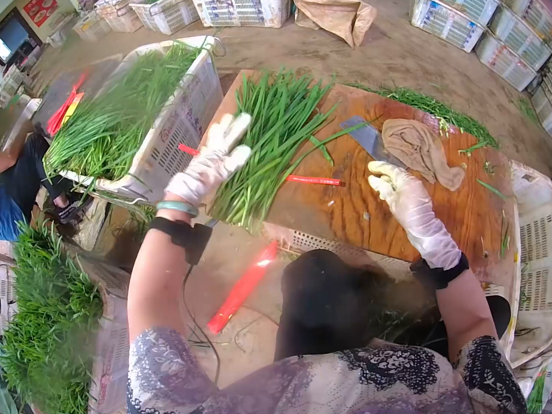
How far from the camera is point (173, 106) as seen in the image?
0.621m

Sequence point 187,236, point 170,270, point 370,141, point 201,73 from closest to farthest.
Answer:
point 170,270, point 187,236, point 370,141, point 201,73

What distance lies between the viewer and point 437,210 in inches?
16.94

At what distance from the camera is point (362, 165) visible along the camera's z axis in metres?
0.463

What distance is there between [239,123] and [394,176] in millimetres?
276

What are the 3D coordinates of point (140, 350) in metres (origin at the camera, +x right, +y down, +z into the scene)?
(-0.148, 0.159, 0.190)

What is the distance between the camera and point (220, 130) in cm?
40.0

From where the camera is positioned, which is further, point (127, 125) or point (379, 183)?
point (127, 125)

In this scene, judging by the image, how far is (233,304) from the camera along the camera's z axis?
732 mm

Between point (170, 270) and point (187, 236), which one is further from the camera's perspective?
point (187, 236)

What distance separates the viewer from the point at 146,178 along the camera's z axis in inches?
23.53

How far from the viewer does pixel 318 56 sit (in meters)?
1.073

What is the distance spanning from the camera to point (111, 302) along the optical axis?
428mm

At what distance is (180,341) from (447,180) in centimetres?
58.5

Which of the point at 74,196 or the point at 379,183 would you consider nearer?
the point at 379,183

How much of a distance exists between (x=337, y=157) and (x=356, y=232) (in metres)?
0.160

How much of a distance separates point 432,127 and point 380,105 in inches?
6.15

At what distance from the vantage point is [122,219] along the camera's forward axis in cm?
86.8

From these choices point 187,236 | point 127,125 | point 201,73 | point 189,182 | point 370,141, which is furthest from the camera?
point 201,73

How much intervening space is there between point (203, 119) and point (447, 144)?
0.844m

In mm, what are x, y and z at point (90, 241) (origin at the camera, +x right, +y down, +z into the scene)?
(-866, 159, 826)

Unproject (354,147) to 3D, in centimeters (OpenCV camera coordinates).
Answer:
(17.2, -12.9, 47.5)

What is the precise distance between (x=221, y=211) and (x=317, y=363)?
30.2cm
